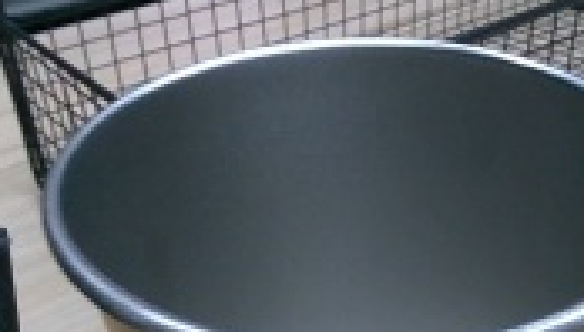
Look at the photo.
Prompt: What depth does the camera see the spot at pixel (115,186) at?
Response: 12.2 cm

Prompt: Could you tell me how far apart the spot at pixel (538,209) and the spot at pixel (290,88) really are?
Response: 5.2 cm

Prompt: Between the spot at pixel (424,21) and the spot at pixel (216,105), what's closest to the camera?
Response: The spot at pixel (216,105)

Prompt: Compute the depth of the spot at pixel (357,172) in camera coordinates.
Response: 15.1 cm

